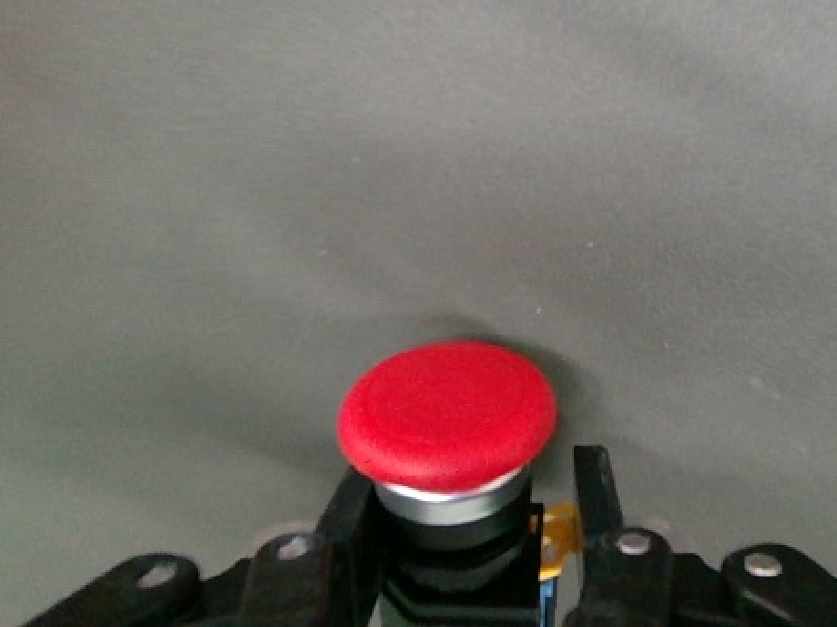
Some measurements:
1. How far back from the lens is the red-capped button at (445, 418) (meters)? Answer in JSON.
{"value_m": 0.129}
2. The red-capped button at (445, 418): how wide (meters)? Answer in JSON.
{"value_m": 0.039}
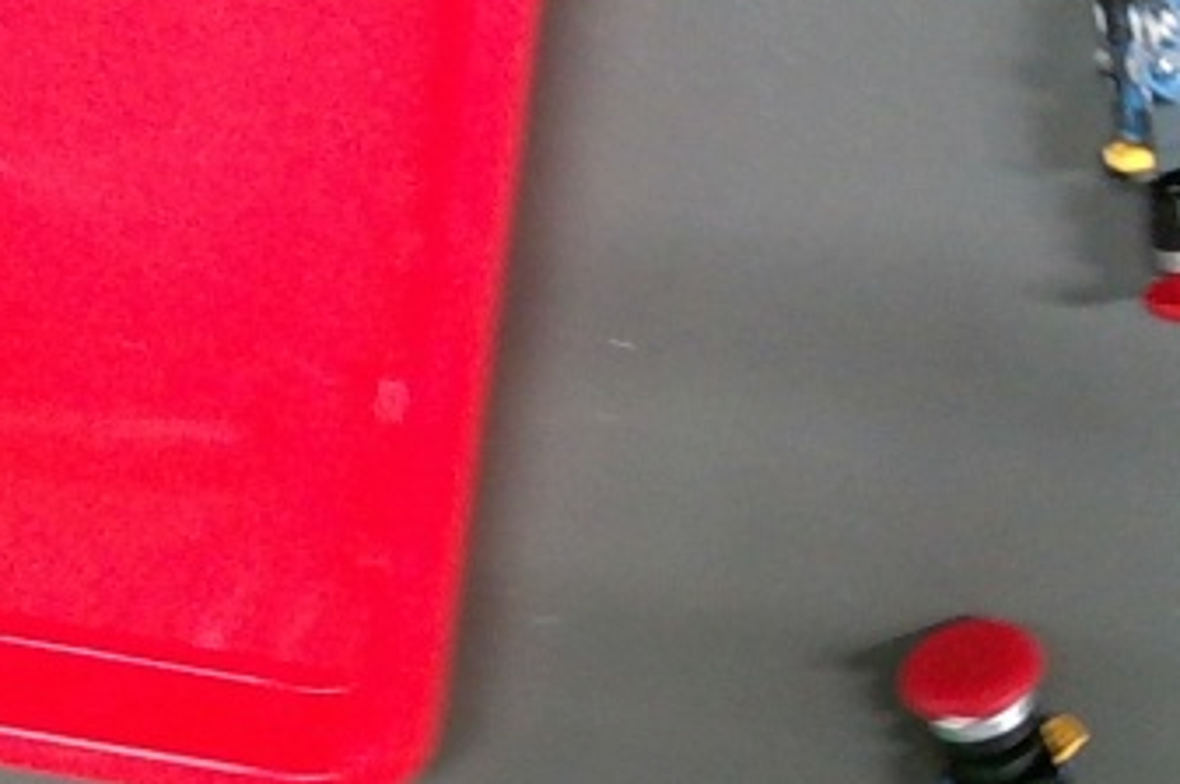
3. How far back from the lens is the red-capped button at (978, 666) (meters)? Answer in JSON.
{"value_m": 0.371}
